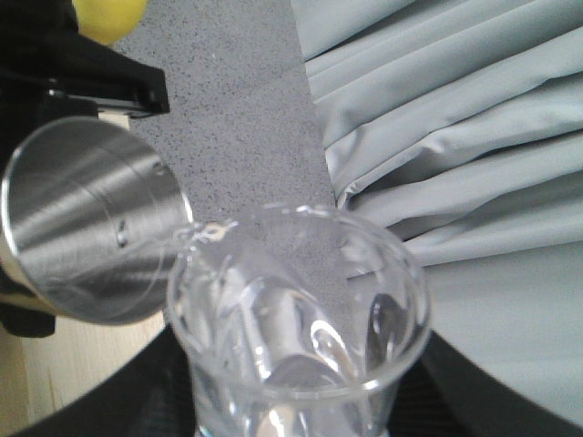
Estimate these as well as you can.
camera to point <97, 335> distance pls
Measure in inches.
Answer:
9.0 inches.
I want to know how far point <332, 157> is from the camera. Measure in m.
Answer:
0.571 meters.
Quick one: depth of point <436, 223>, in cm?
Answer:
51.2 centimeters.
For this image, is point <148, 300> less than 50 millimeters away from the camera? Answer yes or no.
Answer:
No.
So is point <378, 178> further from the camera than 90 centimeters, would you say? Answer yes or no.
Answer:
No.
